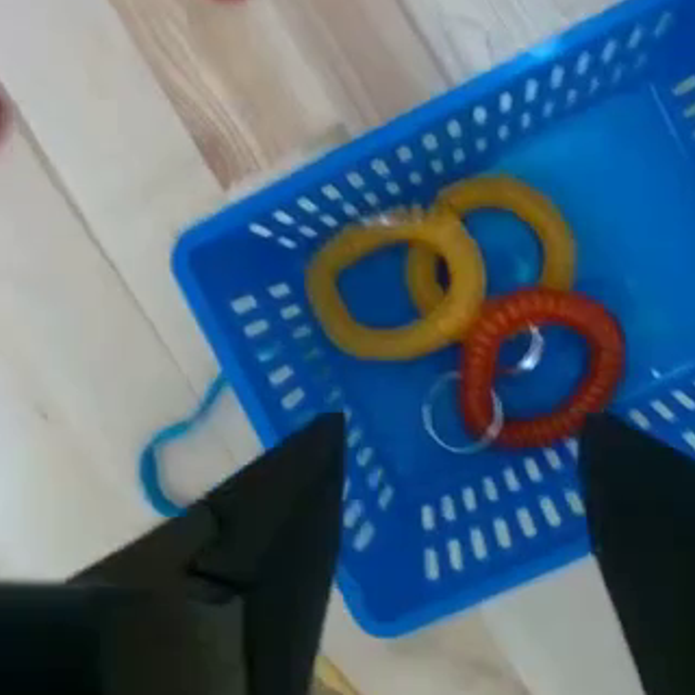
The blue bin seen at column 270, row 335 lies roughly 0.096 meters from the fingertips.
